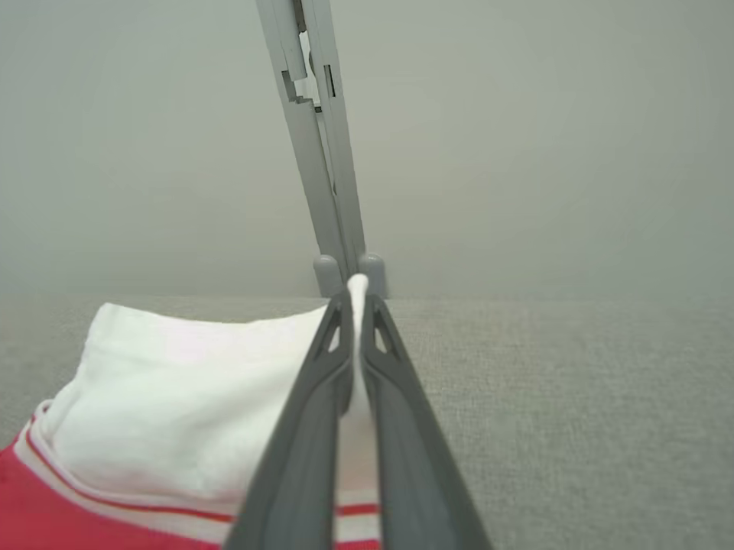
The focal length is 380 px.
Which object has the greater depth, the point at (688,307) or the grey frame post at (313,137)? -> the grey frame post at (313,137)
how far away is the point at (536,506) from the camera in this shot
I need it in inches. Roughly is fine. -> 6 inches
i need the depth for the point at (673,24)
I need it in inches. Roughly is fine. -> 15 inches
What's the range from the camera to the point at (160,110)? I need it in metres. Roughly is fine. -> 0.50 metres
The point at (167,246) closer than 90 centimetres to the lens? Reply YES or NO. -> YES
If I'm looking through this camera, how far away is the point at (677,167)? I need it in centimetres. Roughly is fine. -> 44 centimetres
